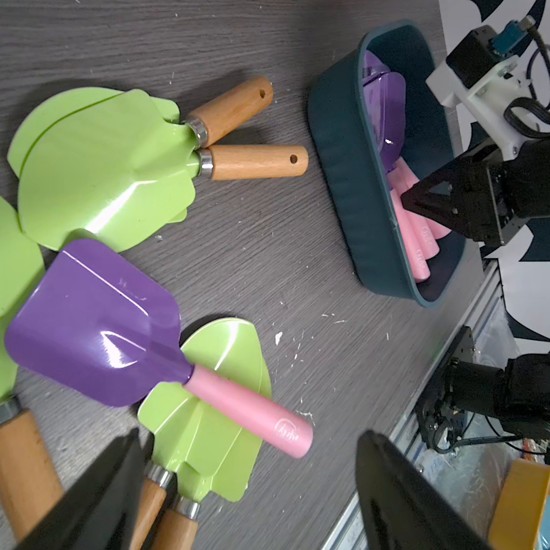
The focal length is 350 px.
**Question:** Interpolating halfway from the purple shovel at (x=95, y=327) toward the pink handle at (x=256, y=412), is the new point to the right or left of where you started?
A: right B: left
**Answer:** A

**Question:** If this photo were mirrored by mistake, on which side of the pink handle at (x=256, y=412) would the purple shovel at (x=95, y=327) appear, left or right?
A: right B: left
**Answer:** A

